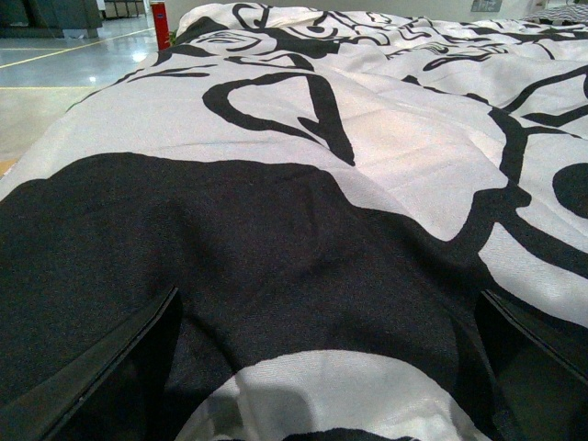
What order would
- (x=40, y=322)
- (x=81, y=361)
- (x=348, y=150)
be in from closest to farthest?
(x=81, y=361), (x=40, y=322), (x=348, y=150)

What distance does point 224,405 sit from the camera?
0.332 feet

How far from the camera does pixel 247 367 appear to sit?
4.17 inches

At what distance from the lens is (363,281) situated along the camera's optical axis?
0.124 metres

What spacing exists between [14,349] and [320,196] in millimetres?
105

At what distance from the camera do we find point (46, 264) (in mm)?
110

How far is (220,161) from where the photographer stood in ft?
0.493

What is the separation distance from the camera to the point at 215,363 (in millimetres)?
107

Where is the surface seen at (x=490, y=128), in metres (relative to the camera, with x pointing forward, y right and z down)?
(0.221, 0.119, -0.059)

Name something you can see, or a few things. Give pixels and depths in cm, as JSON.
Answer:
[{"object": "black-and-white duvet", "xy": [367, 138], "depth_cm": 20.2}]

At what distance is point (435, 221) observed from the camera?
0.495ft

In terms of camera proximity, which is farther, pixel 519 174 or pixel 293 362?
pixel 519 174

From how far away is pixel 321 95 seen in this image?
0.772 feet

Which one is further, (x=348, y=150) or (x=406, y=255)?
(x=348, y=150)

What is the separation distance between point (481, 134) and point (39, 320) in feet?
0.748

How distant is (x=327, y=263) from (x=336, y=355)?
0.030m

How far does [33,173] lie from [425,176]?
6.62 inches

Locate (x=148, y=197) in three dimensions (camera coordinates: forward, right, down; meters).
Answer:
(0.127, -0.051, -0.010)
